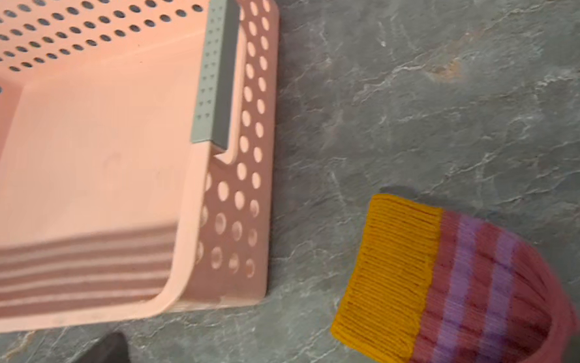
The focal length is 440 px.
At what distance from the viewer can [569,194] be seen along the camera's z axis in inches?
7.82

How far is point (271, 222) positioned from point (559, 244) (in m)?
0.154

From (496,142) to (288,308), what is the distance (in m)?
0.139

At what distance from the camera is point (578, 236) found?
193 mm

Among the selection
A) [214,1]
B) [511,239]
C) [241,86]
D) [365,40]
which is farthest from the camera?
[365,40]

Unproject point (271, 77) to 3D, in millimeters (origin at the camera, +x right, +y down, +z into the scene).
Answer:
(-11, -66, 289)

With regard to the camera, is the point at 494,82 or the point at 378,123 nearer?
the point at 494,82

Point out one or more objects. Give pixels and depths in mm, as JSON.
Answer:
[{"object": "maroon sock", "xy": [494, 339], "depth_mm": 195}]

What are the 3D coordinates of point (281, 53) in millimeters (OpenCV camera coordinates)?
(-5, -85, 306)

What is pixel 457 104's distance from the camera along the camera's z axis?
0.236m

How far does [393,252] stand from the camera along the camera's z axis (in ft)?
0.740

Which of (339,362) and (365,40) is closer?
(339,362)

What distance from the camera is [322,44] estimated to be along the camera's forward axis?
292 mm

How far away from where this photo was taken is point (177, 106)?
1.096 ft

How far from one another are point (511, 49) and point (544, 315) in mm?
131

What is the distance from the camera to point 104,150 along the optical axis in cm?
35.6

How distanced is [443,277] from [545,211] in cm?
5.7

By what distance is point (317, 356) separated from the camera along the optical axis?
0.781 ft
